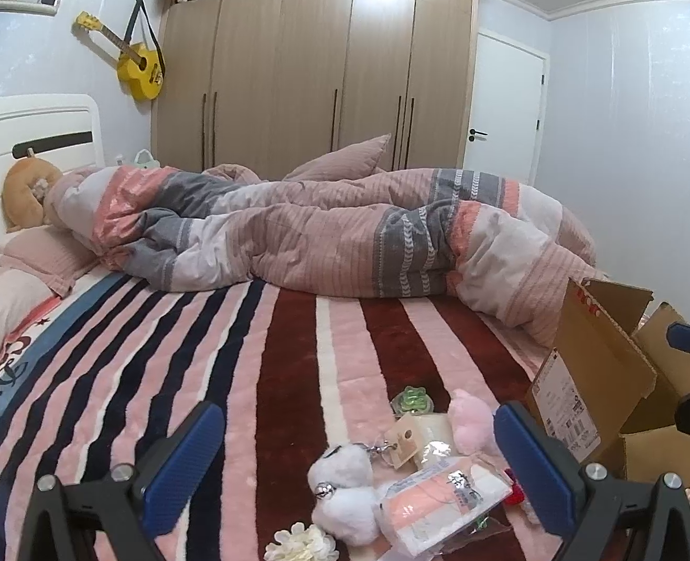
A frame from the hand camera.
Operator: Give me the direct distance from the rumpled striped duvet seen at (361,233) to the wardrobe seen at (319,60). I need it in meters.
Robot: approx. 1.781 m
Operator: Give me the direct distance from the cream fabric flower seen at (301,558) to the wrapped pink-and-white towel pack seen at (442,503). I need it in meters.
Robot: approx. 0.116 m
Operator: Give me the direct distance from the door seen at (508,107) to the white plush keychain seen at (343,495). I need it in meters.
Robot: approx. 3.180 m
Operator: Give me the direct distance from the spot at pixel (600,209) to the green toy seen at (413,401). I need it in meters.
Robot: approx. 2.525 m
Operator: Give me the direct distance from the spot at pixel (580,157) to the spot at pixel (94,352). I need it in meters.
Robot: approx. 3.093 m
Operator: Give me the direct distance from the spot at pixel (276,125) to the spot at pixel (225,147). I need it in meters.
Robot: approx. 0.371 m
Operator: I want to know how far the spot at pixel (189,314) is from the spot at pixel (450,164). I need it in meters.
Robot: approx. 2.070 m
